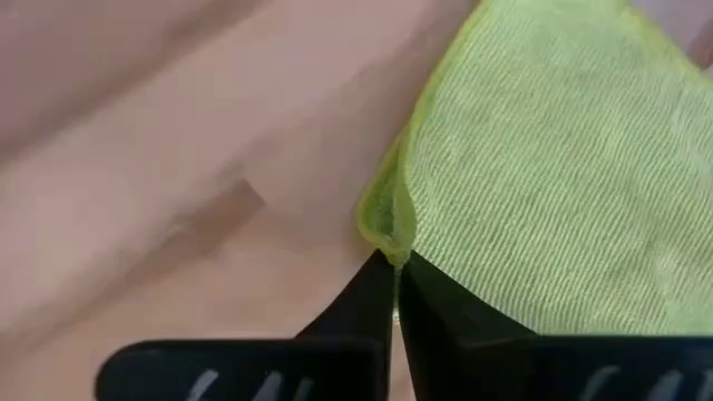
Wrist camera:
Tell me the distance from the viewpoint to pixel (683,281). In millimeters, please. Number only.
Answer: 135
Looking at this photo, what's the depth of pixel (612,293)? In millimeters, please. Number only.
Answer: 130
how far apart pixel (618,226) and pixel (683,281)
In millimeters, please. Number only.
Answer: 32
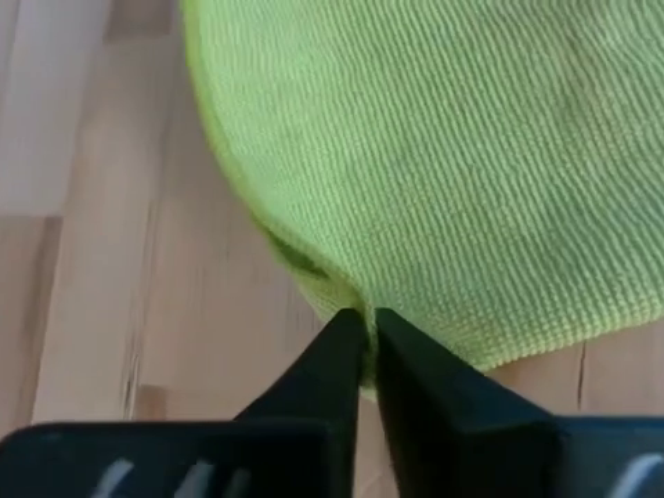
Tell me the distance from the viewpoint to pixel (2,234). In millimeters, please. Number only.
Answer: 177
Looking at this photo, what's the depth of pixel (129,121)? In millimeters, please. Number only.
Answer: 165
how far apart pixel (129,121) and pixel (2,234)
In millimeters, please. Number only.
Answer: 72
